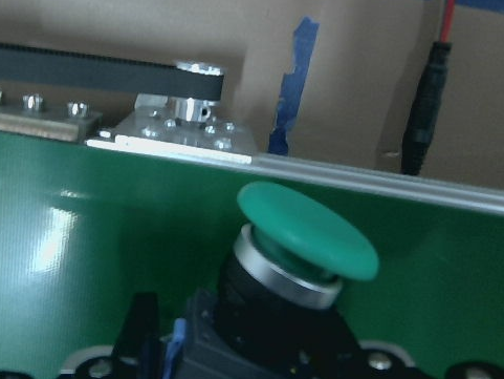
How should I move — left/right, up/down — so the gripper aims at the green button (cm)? Move the gripper 1.5 centimeters right and 4.1 centimeters up.
